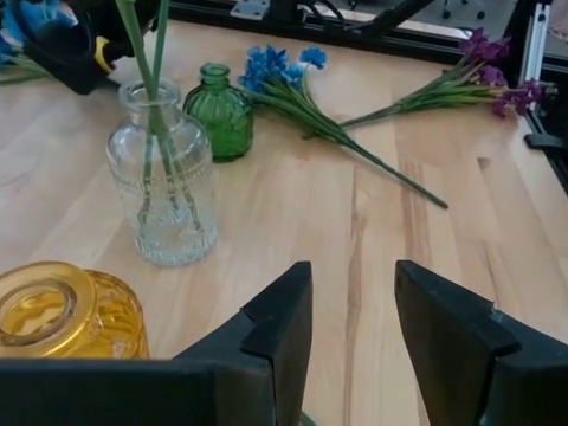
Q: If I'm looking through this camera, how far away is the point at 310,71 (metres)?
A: 0.539 m
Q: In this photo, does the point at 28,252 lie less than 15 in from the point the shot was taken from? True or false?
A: true
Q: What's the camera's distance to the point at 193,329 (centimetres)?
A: 26.0 cm
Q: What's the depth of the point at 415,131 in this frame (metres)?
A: 0.449 m
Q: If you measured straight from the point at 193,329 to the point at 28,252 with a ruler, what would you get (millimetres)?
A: 141 mm
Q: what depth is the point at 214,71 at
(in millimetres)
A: 358 mm
